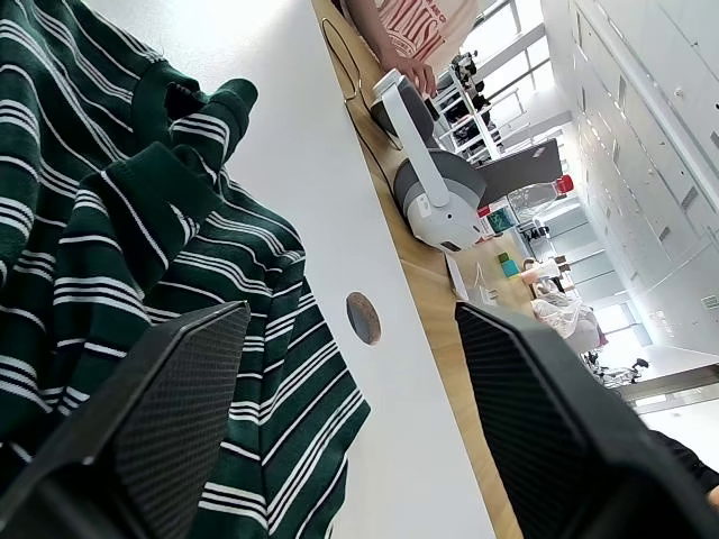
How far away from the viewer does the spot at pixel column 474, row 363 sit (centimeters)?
8.9 cm

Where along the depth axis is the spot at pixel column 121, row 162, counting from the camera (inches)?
5.5 in

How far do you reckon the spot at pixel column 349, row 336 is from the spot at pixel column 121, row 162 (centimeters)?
20.1 cm

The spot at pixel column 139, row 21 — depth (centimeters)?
23.5 cm

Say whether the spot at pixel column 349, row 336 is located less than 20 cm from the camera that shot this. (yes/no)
No

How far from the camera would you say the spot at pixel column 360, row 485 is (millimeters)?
227 mm

